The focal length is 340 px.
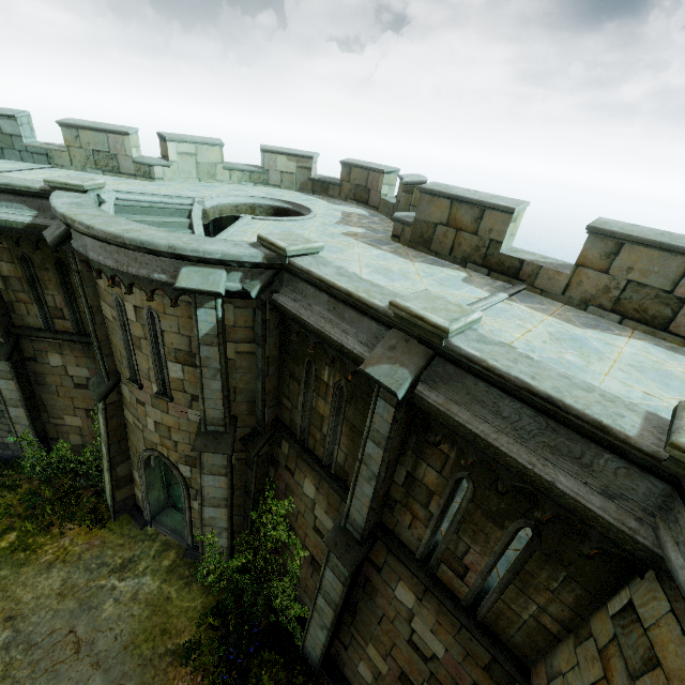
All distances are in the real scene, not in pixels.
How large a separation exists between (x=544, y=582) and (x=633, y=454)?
2547 mm

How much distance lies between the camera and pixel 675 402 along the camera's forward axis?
4141 mm

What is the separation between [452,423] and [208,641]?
9.80 meters

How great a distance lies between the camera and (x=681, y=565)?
296cm

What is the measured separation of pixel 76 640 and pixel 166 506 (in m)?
3.87

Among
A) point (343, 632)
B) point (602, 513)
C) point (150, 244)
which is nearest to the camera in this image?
point (602, 513)

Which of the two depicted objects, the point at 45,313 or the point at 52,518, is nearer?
the point at 45,313

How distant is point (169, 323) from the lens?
7.68 meters

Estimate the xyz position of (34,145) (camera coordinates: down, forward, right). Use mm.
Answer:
(-6653, 11539, -10367)

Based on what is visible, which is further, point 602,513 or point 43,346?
point 43,346

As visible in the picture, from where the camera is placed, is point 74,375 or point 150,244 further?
point 74,375

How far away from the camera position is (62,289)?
10.4 meters

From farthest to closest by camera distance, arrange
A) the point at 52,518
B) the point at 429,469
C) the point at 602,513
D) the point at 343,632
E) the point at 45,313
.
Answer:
the point at 52,518, the point at 45,313, the point at 343,632, the point at 429,469, the point at 602,513

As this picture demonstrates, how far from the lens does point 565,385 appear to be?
385cm

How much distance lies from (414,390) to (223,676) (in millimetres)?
9750

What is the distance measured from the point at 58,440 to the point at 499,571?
47.9 feet

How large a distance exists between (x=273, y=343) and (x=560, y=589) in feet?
21.0

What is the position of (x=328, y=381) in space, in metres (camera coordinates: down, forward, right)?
(0.80, 7.00, -0.30)

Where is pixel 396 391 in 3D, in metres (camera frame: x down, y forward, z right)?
(0.65, 4.55, 0.72)

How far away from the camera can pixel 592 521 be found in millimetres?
3646

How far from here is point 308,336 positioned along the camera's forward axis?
6949mm

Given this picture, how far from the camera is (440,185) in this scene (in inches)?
321

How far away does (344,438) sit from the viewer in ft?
23.4
